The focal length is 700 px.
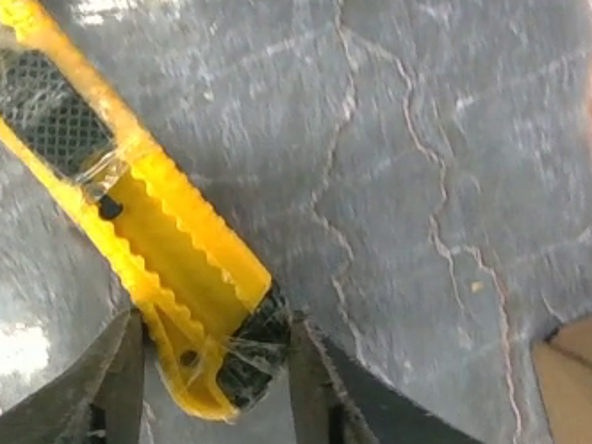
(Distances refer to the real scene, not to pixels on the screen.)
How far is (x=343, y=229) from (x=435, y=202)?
0.02 metres

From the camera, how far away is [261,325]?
0.472 feet

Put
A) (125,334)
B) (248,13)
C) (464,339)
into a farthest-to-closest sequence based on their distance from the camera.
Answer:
(464,339), (248,13), (125,334)

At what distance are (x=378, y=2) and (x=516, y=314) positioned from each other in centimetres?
7.9

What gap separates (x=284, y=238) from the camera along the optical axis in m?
0.15

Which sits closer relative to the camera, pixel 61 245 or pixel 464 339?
pixel 61 245

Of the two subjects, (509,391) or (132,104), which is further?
(509,391)

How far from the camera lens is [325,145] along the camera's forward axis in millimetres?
154

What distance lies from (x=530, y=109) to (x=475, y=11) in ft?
0.08

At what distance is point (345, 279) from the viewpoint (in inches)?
6.26

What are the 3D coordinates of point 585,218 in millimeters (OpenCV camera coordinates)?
(67, -1, 169)

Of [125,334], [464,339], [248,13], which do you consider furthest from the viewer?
[464,339]

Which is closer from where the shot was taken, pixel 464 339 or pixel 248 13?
pixel 248 13

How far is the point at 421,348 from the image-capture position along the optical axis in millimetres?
165

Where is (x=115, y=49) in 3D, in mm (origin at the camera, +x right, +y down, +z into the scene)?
(-37, -35, 141)

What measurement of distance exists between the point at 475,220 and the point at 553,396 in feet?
0.15

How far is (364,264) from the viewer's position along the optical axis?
0.523 ft

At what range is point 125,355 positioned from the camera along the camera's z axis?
11.9cm

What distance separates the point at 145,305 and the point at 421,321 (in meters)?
0.07

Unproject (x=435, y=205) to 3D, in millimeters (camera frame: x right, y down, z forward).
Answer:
(31, -3, 161)

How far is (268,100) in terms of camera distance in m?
0.15

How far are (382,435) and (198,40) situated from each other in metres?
0.10

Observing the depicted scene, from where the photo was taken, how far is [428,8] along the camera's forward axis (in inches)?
6.07
